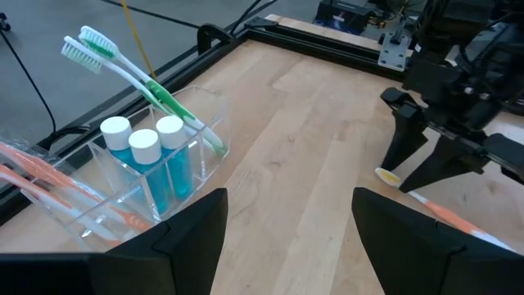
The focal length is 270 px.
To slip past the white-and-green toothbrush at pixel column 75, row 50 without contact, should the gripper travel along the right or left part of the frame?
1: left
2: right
2
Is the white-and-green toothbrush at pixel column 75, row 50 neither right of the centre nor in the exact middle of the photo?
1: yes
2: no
1
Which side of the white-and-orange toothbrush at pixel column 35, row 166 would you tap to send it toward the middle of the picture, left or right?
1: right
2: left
2
